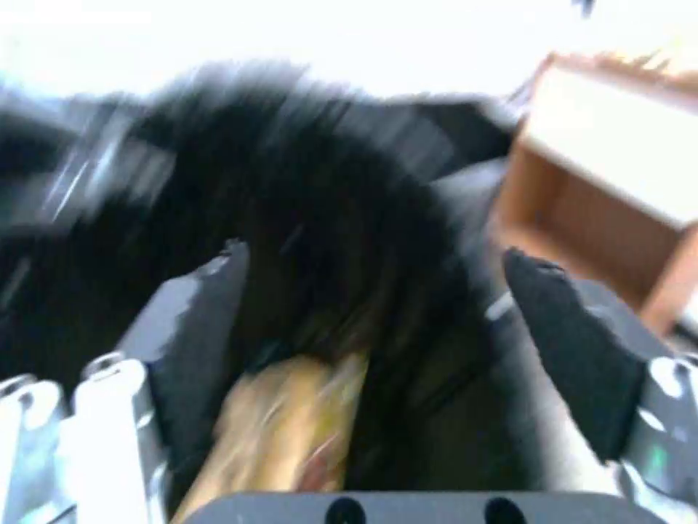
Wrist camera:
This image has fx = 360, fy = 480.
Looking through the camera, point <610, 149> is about 740 mm away.
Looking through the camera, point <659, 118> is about 669 mm away.
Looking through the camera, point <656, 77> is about 667 mm away.
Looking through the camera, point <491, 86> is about 785 mm away.
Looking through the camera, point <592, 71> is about 754 mm away.
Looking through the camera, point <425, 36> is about 660 mm away.
